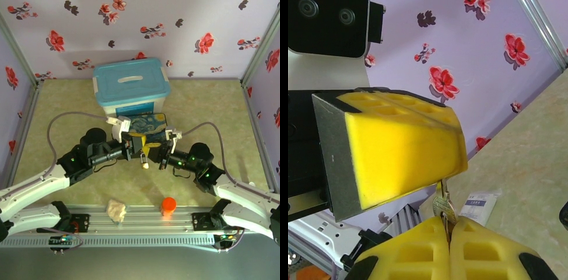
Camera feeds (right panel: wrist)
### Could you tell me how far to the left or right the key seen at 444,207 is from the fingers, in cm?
0.2 cm left.

